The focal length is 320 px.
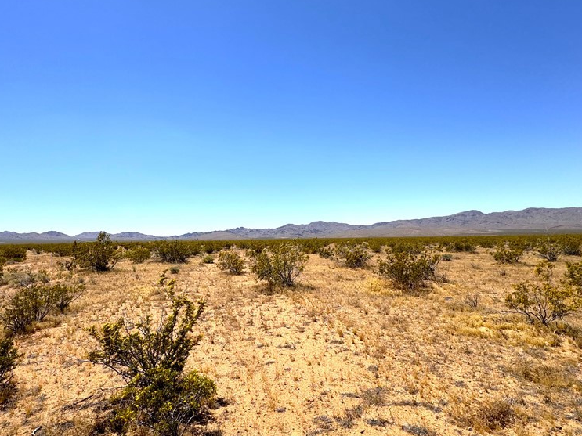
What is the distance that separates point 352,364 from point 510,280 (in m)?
15.7

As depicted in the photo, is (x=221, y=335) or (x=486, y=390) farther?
(x=221, y=335)

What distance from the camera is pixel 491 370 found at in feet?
26.7

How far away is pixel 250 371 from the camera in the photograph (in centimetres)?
779

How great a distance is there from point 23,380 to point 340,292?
43.1ft

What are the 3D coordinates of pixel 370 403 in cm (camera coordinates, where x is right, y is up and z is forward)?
(154, -381, 656)

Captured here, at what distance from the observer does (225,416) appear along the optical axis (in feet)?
19.7

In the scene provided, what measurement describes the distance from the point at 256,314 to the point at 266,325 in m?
1.50

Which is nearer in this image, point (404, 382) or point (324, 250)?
point (404, 382)

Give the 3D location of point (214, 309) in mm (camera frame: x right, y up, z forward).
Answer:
(-3346, -3966, 13004)

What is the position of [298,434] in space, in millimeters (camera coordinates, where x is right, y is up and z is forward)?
(92, -3848, 5502)

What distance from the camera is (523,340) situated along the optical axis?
1002 centimetres

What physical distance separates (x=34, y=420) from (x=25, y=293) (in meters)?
6.81

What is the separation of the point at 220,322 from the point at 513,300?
1055cm

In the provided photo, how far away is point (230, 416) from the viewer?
602 centimetres

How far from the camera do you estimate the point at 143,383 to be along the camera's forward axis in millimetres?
6132

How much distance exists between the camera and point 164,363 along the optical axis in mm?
6006

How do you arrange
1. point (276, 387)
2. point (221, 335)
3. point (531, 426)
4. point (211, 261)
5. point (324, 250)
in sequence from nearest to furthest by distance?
point (531, 426), point (276, 387), point (221, 335), point (211, 261), point (324, 250)

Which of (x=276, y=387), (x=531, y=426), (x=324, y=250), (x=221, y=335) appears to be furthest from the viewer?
(x=324, y=250)

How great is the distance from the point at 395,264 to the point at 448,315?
206 inches

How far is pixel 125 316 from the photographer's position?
1134 centimetres

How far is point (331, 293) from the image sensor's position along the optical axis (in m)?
16.1

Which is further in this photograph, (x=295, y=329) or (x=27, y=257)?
(x=27, y=257)
